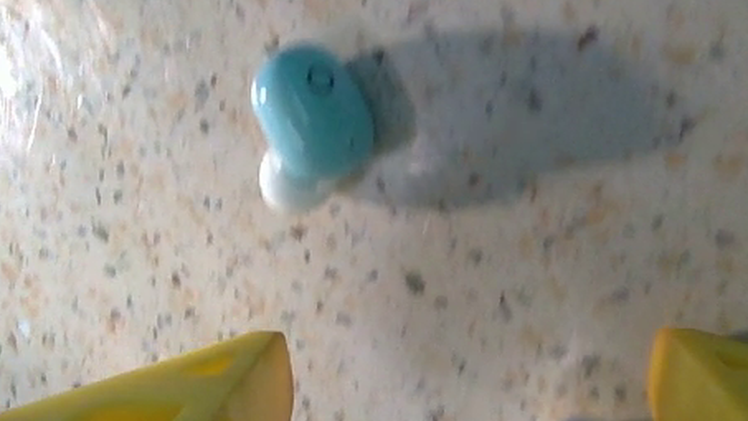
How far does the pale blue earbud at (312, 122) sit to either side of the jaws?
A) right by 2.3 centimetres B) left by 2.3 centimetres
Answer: B
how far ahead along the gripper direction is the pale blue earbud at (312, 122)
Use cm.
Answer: 1.6 centimetres
